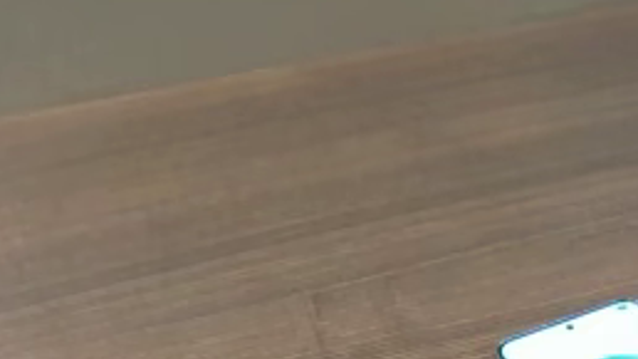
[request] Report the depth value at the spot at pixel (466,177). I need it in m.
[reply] 0.468 meters.
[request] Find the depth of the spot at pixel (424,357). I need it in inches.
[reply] 13.7 inches.
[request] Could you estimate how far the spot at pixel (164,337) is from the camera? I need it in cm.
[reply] 37.4 centimeters.
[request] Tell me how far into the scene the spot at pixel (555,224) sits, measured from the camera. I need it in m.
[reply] 0.421 meters.
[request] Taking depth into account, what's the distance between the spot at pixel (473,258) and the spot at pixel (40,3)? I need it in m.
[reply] 0.355 meters.
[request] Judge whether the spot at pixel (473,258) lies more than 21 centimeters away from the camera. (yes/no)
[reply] Yes.
